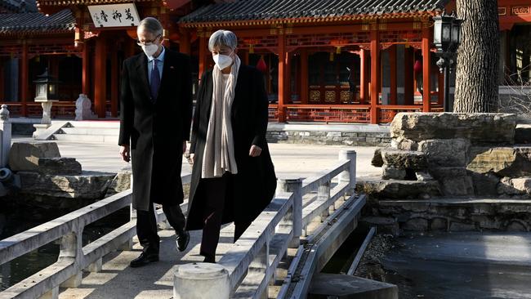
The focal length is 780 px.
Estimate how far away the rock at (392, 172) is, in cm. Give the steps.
Endpoints: (381, 172), (406, 174)
True size ≈ 31.0 cm
Apparent size = sqrt((406 - 381)^2 + (174 - 172)^2) = 25 px
Distance = focal length * true size / apparent size = 780 * 31.0 / 25 = 967.2 cm
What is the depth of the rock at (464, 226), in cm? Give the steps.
Endpoints: (449, 228), (477, 228)
True size ≈ 34.1 cm
Apparent size = 477 - 449 = 28 px
Distance = focal length * true size / apparent size = 780 * 34.1 / 28 = 949.9 cm
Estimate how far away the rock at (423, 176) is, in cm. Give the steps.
Endpoints: (415, 177), (432, 177)
True size ≈ 21.4 cm
Apparent size = 432 - 415 = 17 px
Distance = focal length * true size / apparent size = 780 * 21.4 / 17 = 981.9 cm
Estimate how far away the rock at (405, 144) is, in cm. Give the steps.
Endpoints: (390, 142), (418, 145)
True size ≈ 36.5 cm
Apparent size = sqrt((418 - 390)^2 + (145 - 142)^2) = 28 px
Distance = focal length * true size / apparent size = 780 * 36.5 / 28 = 1016.8 cm
